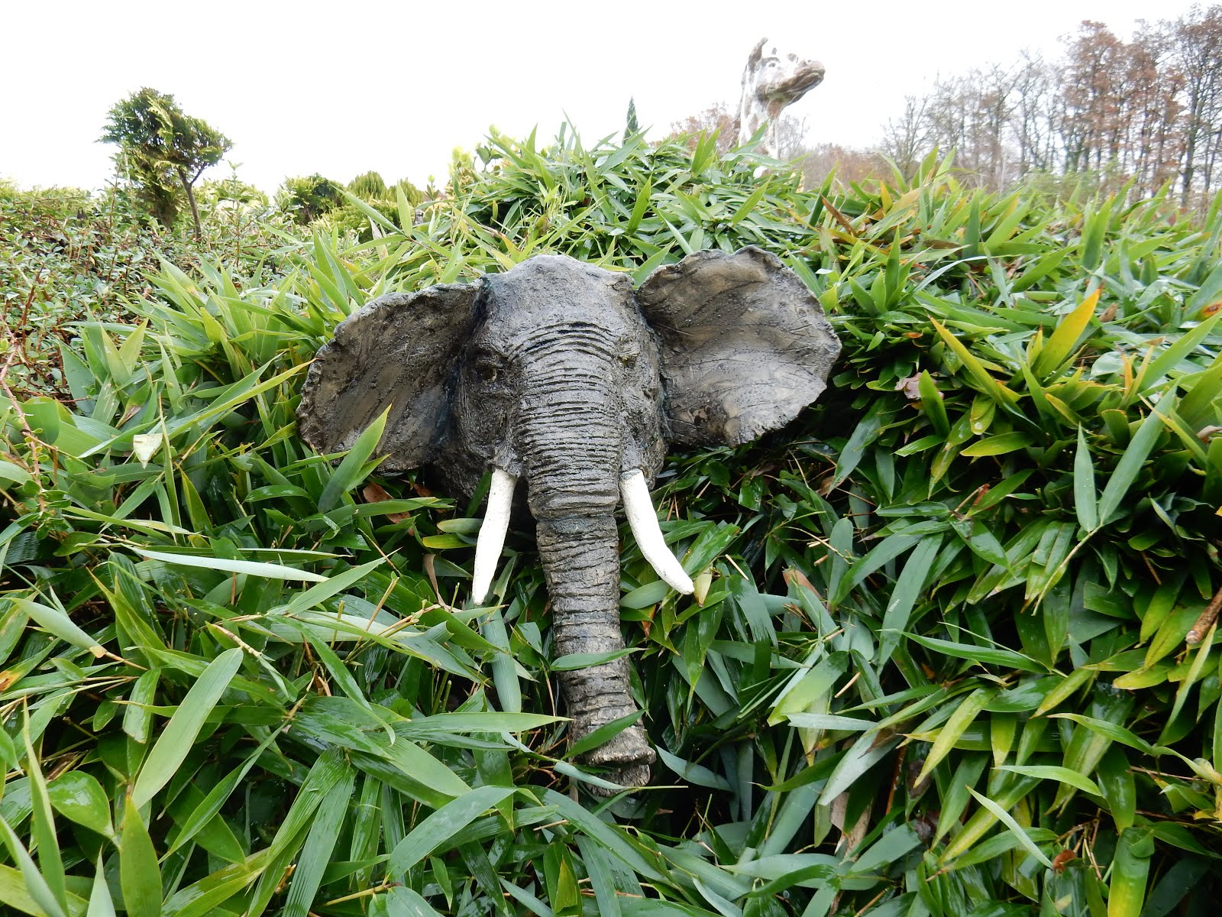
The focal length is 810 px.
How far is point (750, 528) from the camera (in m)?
0.81
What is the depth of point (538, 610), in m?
0.76
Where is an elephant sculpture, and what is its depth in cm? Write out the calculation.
Pixel: (576, 417)
Edges: (319, 450), (836, 354)
Apparent size = sqrt((836 - 319)^2 + (450 - 354)^2) = 526 px
Physical size ≈ 50.2 cm
Depth = focal length * physical size / apparent size = 810 * 50.2 / 526 = 77.3 cm
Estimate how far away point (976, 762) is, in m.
0.61
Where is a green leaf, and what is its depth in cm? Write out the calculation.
Pixel: (229, 564)
Edges: (131, 547), (324, 578)
Apparent size = sqrt((324 - 131)^2 + (578 - 547)^2) = 195 px
Physical size ≈ 13.4 cm
Depth = focal length * physical size / apparent size = 810 * 13.4 / 195 = 55.7 cm
